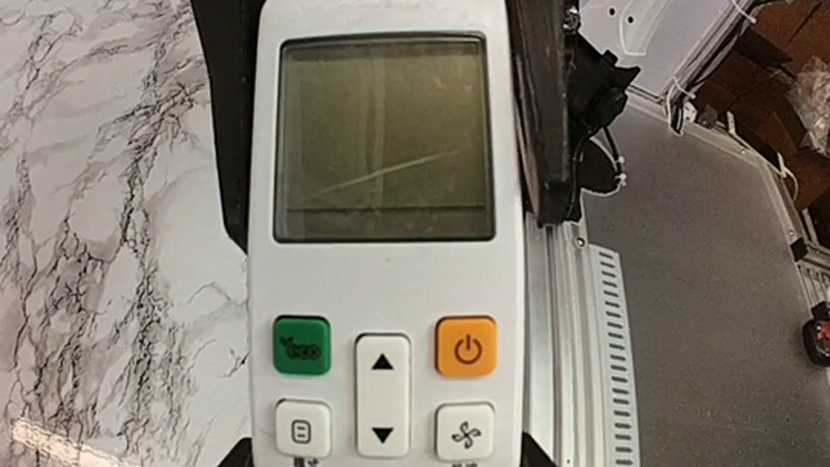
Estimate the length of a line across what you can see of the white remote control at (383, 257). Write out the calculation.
Real size: about 4.4 cm
Opposite edges: (250, 257), (522, 257)
Size in the image = 522 - 250 = 272 px
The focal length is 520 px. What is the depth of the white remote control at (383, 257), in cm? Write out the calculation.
Depth = focal length * real size / size in the image = 520 * 4.4 / 272 = 8.4 cm
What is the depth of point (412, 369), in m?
0.08
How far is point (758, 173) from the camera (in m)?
0.69
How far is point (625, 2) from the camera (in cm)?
38.9
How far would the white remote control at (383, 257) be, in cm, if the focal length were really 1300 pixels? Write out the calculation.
Depth = focal length * real size / size in the image = 1300 * 4.4 / 272 = 21.0 cm
